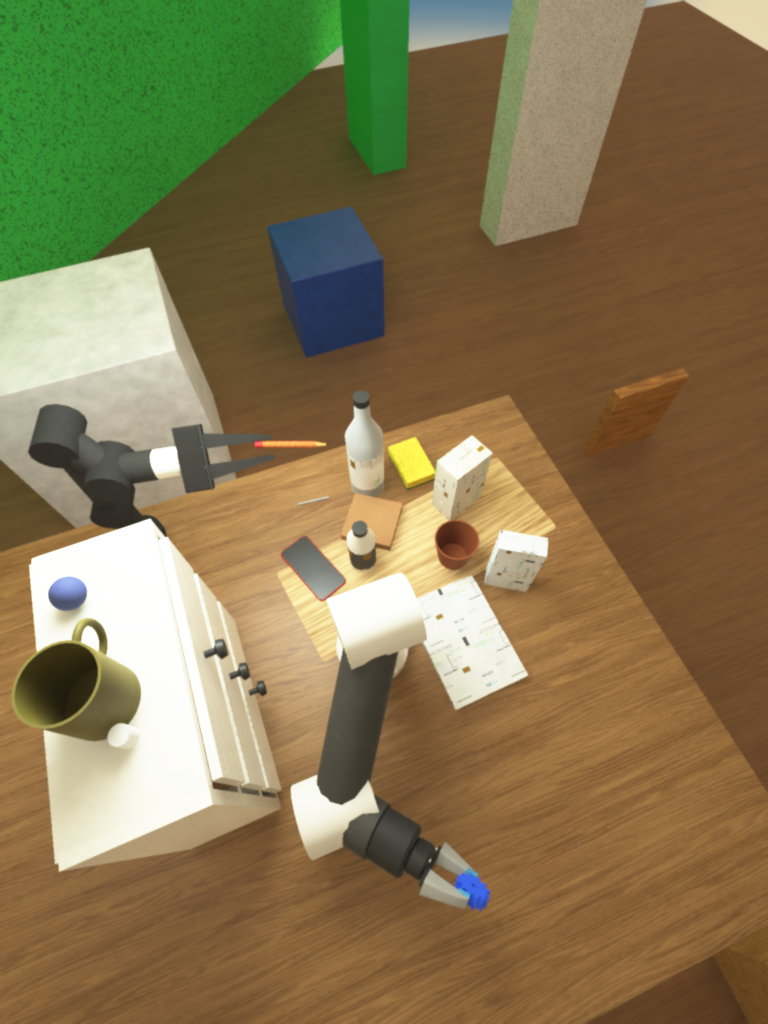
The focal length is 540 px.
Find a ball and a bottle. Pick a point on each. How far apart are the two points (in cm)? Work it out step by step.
Ball: at (67, 593), depth: about 64.4 cm
Bottle: at (365, 449), depth: about 105.3 cm
Offset in the image plane: about 40.9 cm
Depth offset = 105.3 - 64.4 = 40.9 cm
Straight-line distance = sqrt(offset in the image plane^2 + depth offset^2) = sqrt(40.9^2 + 40.9^2) = 57.8 cm
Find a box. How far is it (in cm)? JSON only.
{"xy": [460, 477], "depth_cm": 103.9}
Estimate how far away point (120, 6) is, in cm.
267.2
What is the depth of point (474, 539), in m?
1.091
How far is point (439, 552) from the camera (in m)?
1.068
